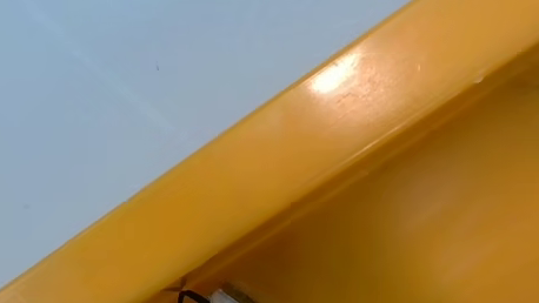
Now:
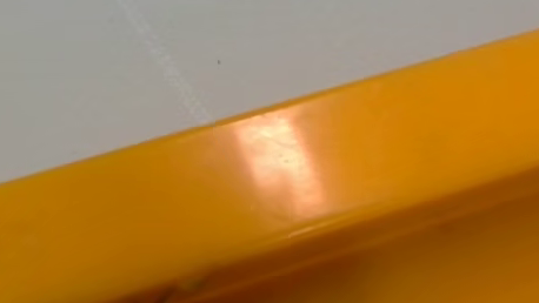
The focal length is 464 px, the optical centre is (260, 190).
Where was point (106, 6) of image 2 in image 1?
[61, 63]
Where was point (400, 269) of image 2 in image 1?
[354, 210]
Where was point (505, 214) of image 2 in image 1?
[436, 137]
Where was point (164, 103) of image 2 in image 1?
[131, 129]
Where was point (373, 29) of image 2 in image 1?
[282, 5]
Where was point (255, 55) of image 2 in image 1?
[189, 64]
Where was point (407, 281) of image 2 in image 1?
[362, 218]
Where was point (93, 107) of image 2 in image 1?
[80, 149]
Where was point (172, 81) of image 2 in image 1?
[131, 109]
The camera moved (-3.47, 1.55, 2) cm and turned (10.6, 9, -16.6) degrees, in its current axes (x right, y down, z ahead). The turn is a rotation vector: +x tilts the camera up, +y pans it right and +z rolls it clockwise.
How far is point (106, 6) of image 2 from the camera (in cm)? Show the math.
Same point in image 1: (61, 63)
Lens distortion: small
With the camera's turn undone = (61, 63) rotated by (-10.6, -9, 16.6) degrees = (16, 82)
Parallax in x = 16 - 106 = -90 px
Pixels from centre = 16 - 260 = -244 px
Depth = (focal length * move right - pixels from centre * move ahead) / parallax = (464 * (-3.47) - (-244) * 2) / (-90) = (-1610.08 - (-488)) / (-90) = -1122.08 / (-90) = 12.5 cm
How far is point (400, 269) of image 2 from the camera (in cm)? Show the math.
Same point in image 1: (354, 210)
Lens distortion: small
With the camera's turn undone = (354, 210) rotated by (-10.6, -9, 16.6) degrees = (260, 312)
Parallax in x = 260 - 400 = -140 px
Pixels from centre = 260 - 260 = 0 px
Depth = (focal length * move right - pixels from centre * move ahead) / parallax = (464 * (-3.47) - 0 * 2) / (-140) = (-1610.08 - 0) / (-140) = -1610.08 / (-140) = 11.5 cm
